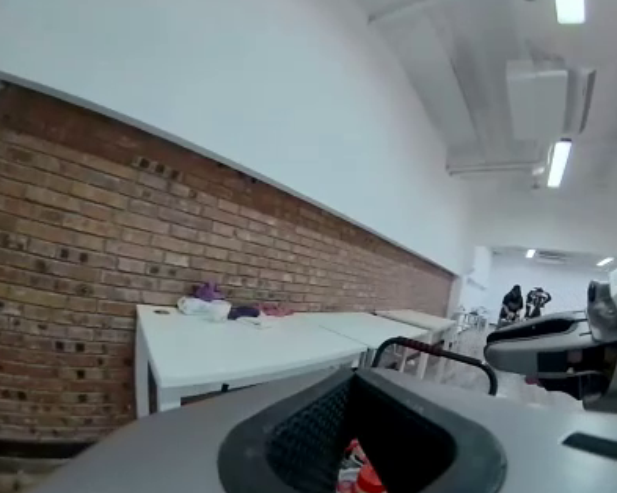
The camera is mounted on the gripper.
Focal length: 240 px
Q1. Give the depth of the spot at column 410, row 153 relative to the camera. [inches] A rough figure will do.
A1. Approximately 82 inches.

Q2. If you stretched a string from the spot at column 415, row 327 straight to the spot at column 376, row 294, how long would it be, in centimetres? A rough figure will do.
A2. Approximately 54 centimetres.

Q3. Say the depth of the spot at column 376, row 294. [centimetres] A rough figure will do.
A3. Approximately 209 centimetres.

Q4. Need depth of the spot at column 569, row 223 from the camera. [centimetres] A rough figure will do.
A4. Approximately 255 centimetres.

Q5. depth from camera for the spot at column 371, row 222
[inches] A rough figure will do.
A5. Approximately 67 inches.

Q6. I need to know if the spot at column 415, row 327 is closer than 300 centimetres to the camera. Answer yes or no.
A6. Yes.

